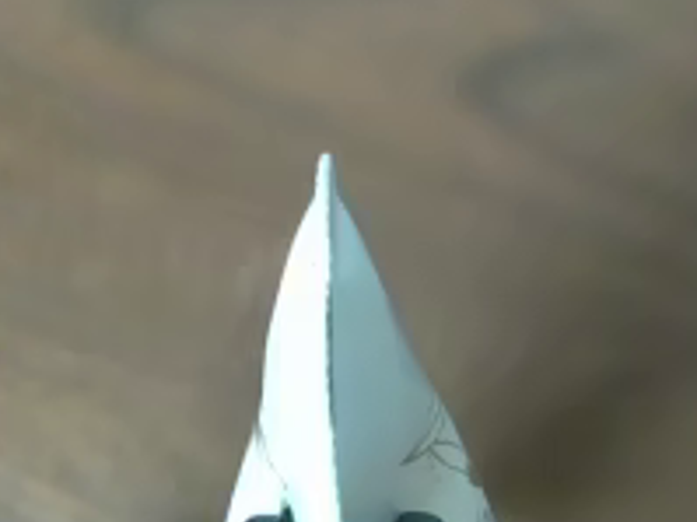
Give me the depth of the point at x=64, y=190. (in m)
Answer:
Somewhere near 0.382 meters.
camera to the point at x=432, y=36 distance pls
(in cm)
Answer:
Estimated at 38.4 centimeters.
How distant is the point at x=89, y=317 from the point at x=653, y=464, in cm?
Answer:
It comes to 18.1 centimeters.
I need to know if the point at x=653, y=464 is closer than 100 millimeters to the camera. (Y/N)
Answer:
N
